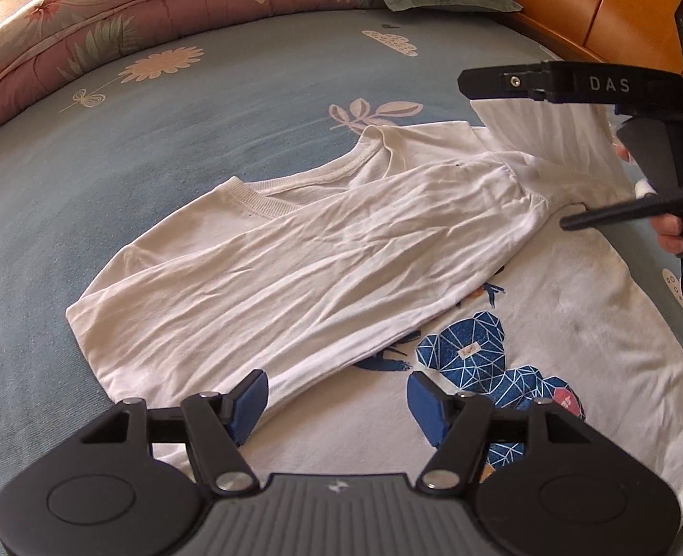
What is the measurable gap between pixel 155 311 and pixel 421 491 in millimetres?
209

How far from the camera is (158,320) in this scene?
20.9 cm

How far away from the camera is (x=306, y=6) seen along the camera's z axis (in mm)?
603

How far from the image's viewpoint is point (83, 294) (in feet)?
0.686

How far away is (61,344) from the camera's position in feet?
0.637

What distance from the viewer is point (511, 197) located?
0.951ft

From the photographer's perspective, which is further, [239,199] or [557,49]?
[557,49]

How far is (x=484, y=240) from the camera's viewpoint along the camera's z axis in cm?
26.2

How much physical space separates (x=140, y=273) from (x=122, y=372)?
7.2cm

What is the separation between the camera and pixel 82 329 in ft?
0.627

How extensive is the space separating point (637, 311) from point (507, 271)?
6.14 inches

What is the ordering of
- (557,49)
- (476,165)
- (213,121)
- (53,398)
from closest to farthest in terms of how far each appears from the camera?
1. (53,398)
2. (476,165)
3. (213,121)
4. (557,49)

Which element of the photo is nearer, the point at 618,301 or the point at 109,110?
the point at 618,301

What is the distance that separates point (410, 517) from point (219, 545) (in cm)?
3.2

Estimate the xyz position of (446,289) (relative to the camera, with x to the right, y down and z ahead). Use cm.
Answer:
(7.3, 0.7, 23.6)

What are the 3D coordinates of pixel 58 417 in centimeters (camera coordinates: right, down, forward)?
(-19.2, 9.2, 16.6)

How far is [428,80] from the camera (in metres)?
0.432

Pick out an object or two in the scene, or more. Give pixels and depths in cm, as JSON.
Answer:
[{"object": "white long-sleeved shirt", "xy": [577, 317], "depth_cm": 23.9}, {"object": "blue bed sheet", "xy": [153, 141], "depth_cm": 32.3}]
